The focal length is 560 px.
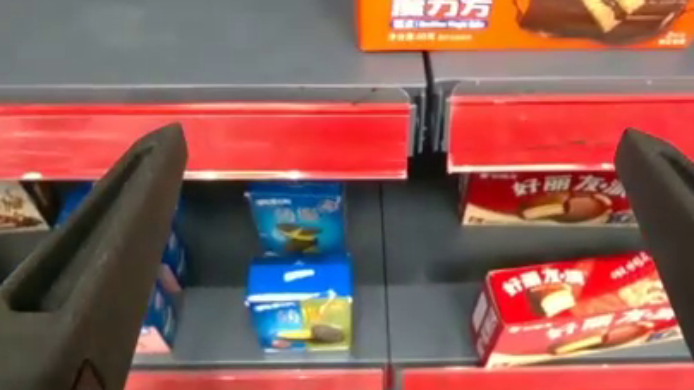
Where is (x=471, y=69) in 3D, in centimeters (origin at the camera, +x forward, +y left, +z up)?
(29.7, -6.7, 6.7)

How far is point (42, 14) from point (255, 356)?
0.374 meters

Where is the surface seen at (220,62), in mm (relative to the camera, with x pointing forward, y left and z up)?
(298, 66, 70)

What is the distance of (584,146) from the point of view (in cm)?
29.8

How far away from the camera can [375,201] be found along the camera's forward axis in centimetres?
67.6

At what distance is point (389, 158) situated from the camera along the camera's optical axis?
0.996 feet

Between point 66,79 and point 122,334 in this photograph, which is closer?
point 122,334

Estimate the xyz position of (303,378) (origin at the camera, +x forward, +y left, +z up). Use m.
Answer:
(0.574, 0.042, -0.182)

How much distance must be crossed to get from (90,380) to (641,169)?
10.9 cm

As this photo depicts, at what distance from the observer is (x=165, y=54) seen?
30.0 cm

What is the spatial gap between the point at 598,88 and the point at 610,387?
1.359 ft

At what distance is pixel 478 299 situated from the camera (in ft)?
1.986

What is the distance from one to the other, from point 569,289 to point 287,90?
1.136ft

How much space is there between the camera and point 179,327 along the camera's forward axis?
591 millimetres

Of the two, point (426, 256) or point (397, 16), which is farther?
point (426, 256)

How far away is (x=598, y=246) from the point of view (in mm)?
632

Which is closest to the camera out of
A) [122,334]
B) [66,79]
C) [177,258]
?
[122,334]

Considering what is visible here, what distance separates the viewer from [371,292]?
2.013ft

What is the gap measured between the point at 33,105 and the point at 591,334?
48.7cm

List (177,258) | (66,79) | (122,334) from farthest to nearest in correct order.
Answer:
1. (177,258)
2. (66,79)
3. (122,334)

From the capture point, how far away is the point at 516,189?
1.987 feet

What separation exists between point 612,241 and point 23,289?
25.74 inches

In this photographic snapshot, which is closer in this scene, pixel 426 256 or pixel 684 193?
pixel 684 193
